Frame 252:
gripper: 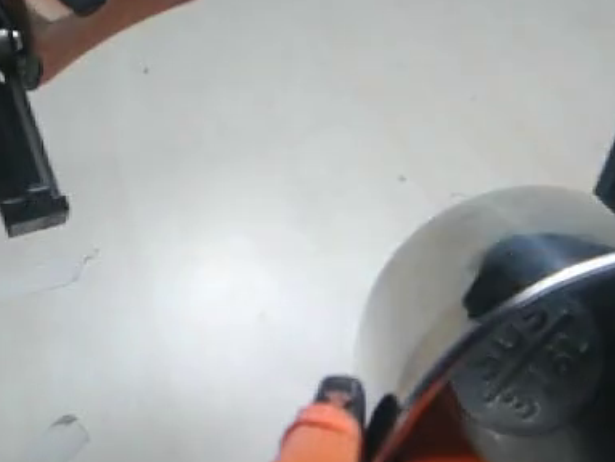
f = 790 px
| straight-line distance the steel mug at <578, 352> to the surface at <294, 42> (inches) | 19.1 |
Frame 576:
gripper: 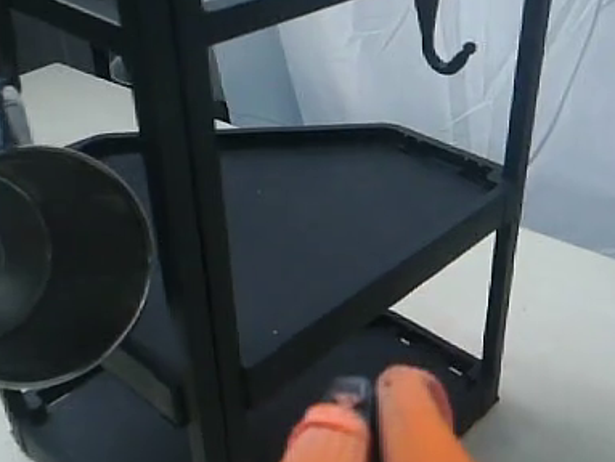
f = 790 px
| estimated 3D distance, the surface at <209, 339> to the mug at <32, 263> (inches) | 4.1 |
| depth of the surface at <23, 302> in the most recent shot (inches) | 13.6 |
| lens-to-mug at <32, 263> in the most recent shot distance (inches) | 13.7 |
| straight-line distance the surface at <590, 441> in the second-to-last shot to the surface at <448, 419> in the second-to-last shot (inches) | 2.5 |
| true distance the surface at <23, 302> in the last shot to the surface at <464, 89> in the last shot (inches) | 25.2 |
